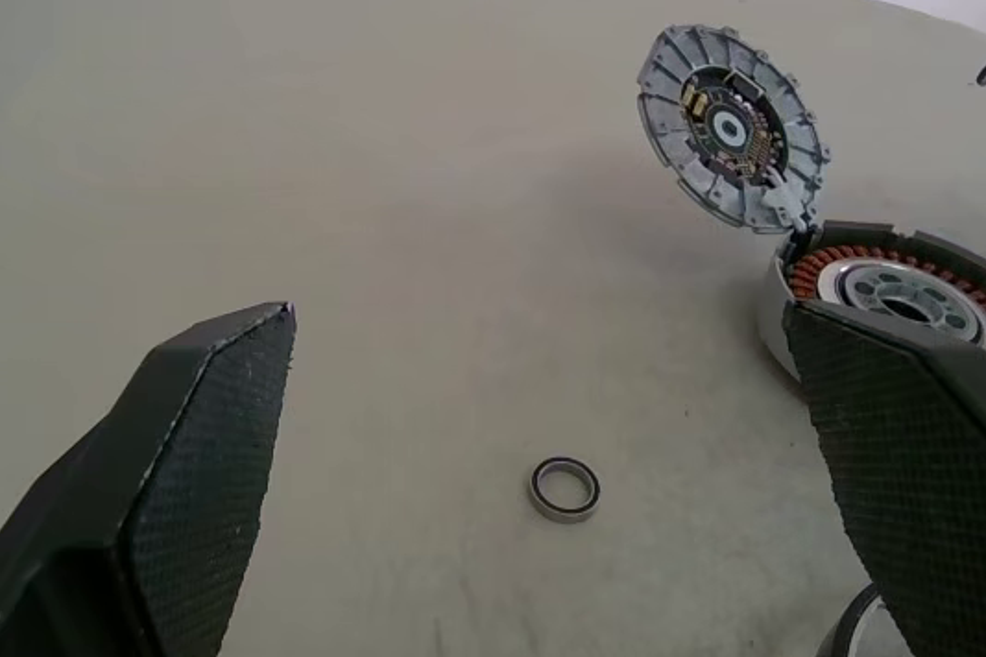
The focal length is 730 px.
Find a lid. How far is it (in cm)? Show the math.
Pixel: (726, 119)
Endpoints: (647, 60), (817, 198)
Size in the image = √((817 - 647)² + (198 - 60)²) = 219 px
Physical size ≈ 8.7 cm
Distance from the camera = focal length × physical size / size in the image = 730 × 8.7 / 219 = 29.0 cm
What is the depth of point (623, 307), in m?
0.273
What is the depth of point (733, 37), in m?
0.297
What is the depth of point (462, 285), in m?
0.277
